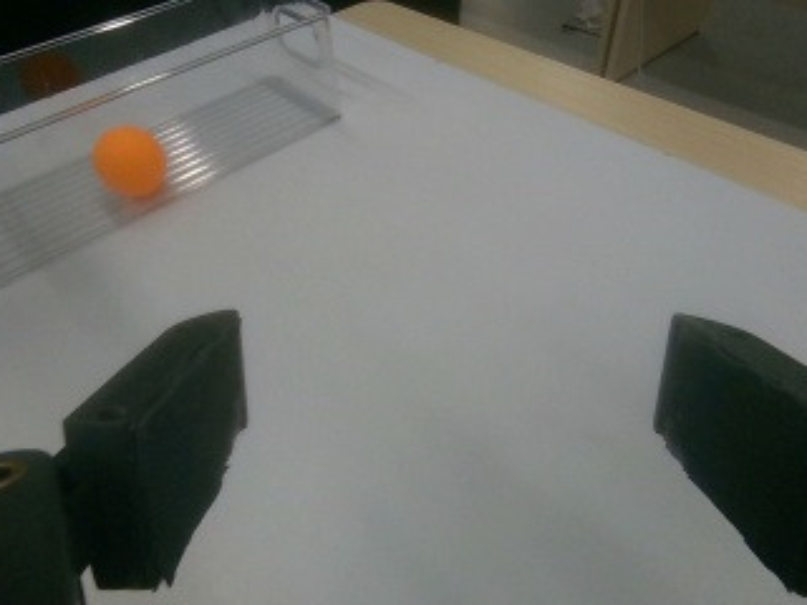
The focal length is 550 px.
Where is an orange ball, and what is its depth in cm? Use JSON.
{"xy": [127, 152], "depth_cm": 30.5}
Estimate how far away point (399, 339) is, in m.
0.257
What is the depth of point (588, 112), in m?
0.415
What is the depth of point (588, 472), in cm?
21.0
